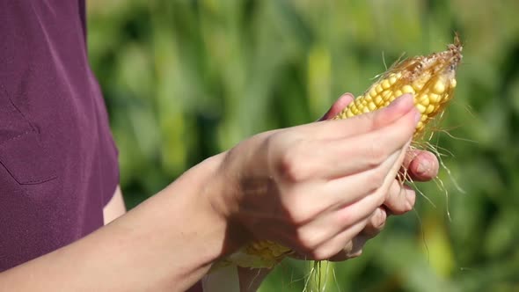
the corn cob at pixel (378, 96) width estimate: 1.8 in.
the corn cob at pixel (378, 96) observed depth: 29.4 in.
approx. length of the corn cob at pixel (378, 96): 7.7 in.
